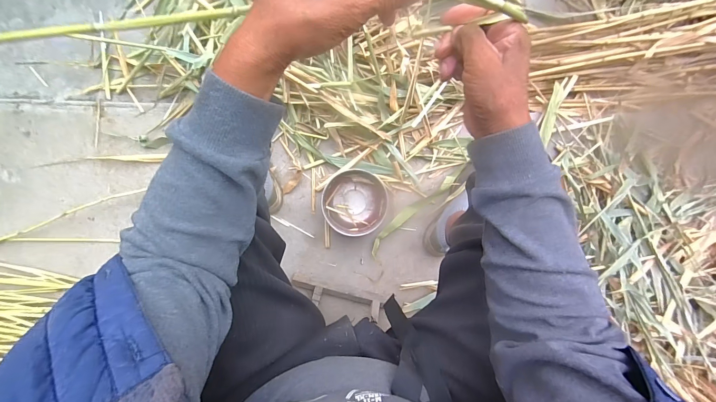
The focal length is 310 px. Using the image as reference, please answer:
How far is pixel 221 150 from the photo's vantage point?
9.42 inches

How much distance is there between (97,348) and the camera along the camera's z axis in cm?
18.0

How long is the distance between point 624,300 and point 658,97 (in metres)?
0.562

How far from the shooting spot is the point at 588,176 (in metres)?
0.812

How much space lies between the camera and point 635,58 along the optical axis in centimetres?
77.7

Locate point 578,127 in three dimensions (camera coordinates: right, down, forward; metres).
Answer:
(0.572, -0.192, 0.810)

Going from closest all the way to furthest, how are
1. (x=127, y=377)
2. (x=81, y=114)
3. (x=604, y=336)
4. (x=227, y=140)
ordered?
1. (x=127, y=377)
2. (x=227, y=140)
3. (x=604, y=336)
4. (x=81, y=114)

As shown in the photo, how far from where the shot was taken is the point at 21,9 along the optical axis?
789 mm

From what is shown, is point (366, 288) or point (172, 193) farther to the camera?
point (366, 288)

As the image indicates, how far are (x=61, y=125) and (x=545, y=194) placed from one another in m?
1.073

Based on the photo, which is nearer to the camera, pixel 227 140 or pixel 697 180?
pixel 227 140

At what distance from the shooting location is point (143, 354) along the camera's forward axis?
18.2 centimetres

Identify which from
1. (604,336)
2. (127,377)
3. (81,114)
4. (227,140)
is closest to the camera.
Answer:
(127,377)

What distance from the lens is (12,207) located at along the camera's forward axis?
32.96 inches

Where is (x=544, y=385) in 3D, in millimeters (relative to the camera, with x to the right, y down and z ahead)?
(158, 157, 264)

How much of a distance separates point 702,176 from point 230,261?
1169 mm

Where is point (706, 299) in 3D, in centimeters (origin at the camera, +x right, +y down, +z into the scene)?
(92.5, 26.1, 82.7)

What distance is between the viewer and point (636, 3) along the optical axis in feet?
2.692

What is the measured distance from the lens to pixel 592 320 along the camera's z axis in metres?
0.279

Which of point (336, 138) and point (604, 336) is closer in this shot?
point (604, 336)

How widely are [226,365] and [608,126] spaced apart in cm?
101.3

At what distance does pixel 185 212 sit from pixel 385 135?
57.3 centimetres

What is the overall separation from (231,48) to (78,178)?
0.880m
